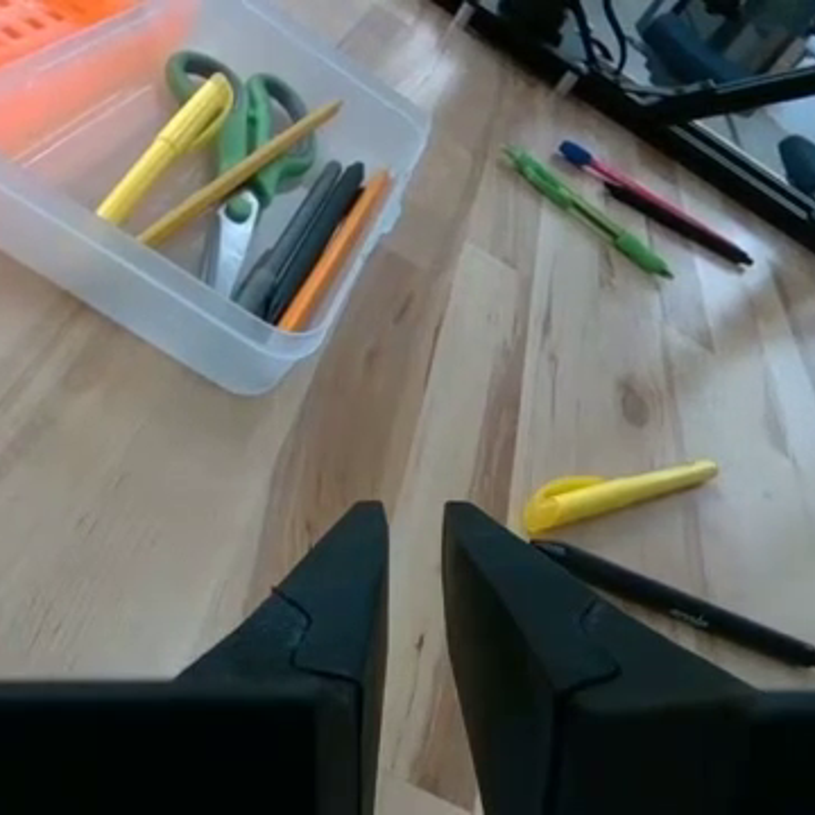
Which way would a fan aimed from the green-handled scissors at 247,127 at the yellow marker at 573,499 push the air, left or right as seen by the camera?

right

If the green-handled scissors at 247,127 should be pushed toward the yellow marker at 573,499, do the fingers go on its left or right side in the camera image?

left

